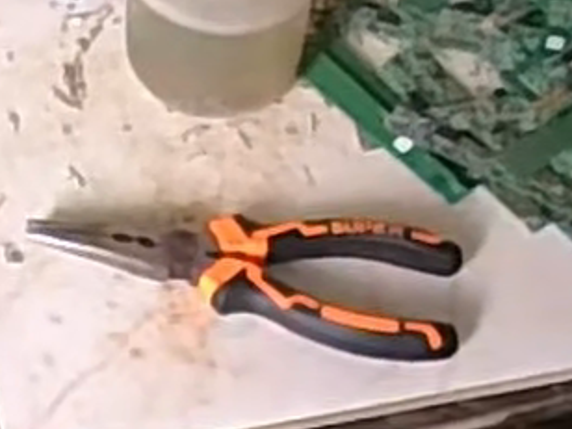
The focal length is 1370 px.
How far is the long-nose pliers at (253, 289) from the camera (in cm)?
51.6
